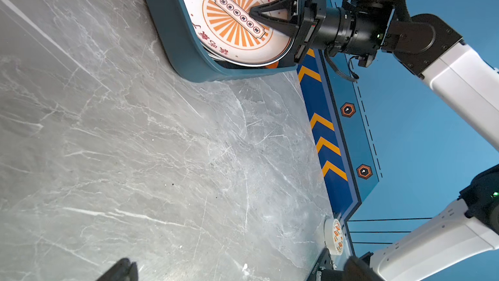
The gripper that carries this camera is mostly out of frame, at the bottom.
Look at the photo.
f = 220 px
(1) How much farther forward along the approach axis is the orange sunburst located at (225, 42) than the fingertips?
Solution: 281 mm
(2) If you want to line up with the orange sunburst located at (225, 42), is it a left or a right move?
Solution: left
